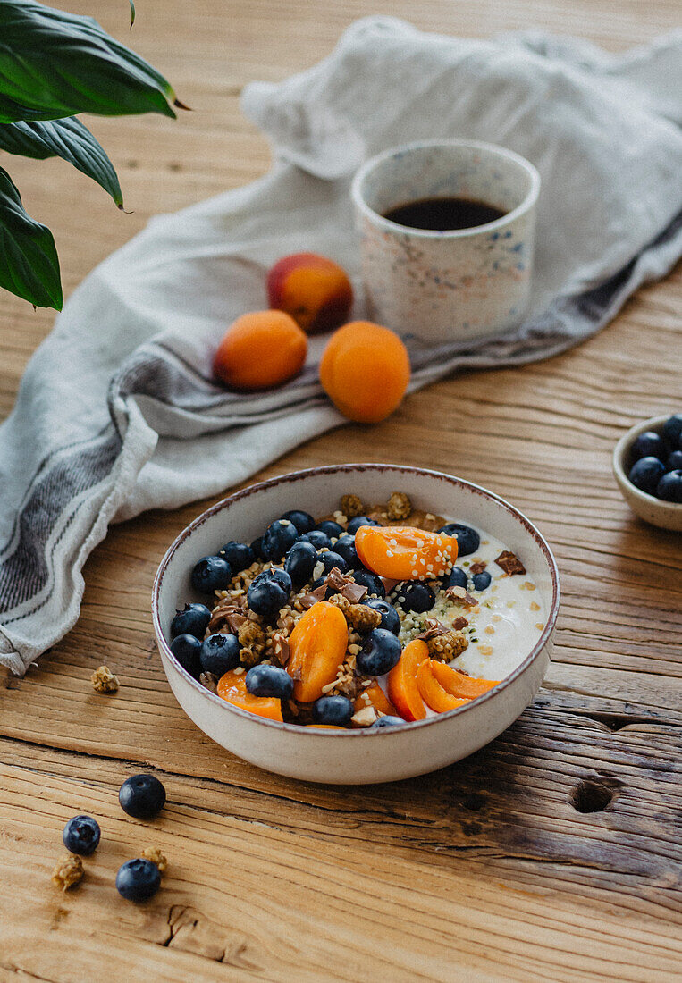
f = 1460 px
1. The ripe orange apricot at pixel column 365, row 371 — depth? Tell me briefly.
70.5 centimetres from the camera.
2. The speckled ceramic mug — depth? Tell me briefly.
74.2 centimetres from the camera.
3. Point column 664, row 309 — depth? Tell me briefly.
81.3 centimetres from the camera.
4. The apricot half at pixel column 316, row 650 — depth? Tell me briefly.
53.8 centimetres from the camera.
5. The ceramic bowl at pixel column 376, row 741 — depth? Tell me briefly.
50.9 centimetres from the camera.
6. Point column 411, row 423 — depth? Tell me briefly.
74.3 centimetres from the camera.
